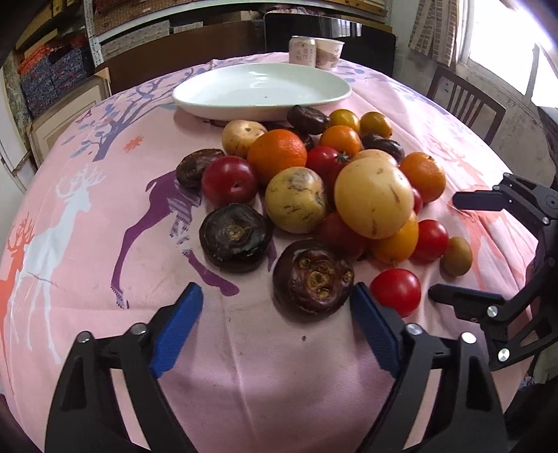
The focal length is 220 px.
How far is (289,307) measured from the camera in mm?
101

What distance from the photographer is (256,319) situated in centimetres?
11.0

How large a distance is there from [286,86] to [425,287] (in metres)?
0.34

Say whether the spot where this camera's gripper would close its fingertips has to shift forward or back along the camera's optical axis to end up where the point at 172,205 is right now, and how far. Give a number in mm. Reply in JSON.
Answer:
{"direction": "forward", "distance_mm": 28}

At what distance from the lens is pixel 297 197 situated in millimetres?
118

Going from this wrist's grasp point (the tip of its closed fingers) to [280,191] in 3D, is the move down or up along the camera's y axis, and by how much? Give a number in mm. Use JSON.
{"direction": "up", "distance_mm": 57}

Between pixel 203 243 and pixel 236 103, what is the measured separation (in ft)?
0.74

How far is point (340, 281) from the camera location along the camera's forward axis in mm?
102

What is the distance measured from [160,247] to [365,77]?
519mm

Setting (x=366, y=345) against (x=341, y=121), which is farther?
(x=341, y=121)

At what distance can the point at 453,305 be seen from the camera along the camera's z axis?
0.305 ft

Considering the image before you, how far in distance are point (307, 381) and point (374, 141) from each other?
197 mm

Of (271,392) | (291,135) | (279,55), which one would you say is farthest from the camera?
(279,55)

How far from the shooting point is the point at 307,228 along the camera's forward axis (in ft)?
0.41

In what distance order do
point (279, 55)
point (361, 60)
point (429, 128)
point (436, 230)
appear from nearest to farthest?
point (436, 230)
point (429, 128)
point (279, 55)
point (361, 60)

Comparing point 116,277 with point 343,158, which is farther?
point 343,158

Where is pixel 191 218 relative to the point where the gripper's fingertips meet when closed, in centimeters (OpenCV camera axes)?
(-6.2, -4.3, 2.0)

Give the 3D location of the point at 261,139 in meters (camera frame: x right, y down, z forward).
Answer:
(-0.010, -0.065, 0.146)

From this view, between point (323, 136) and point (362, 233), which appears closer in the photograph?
point (362, 233)

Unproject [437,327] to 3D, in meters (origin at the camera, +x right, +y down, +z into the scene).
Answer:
(0.103, 0.062, 0.097)

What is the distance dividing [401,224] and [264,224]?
7.5 cm

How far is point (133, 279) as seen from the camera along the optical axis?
0.12 m

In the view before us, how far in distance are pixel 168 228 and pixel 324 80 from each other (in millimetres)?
329

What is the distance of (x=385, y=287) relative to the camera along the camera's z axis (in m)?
0.10

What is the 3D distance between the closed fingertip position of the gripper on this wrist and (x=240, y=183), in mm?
68

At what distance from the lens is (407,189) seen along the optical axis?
0.290ft

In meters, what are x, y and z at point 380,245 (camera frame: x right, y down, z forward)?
(0.061, 0.009, 0.114)
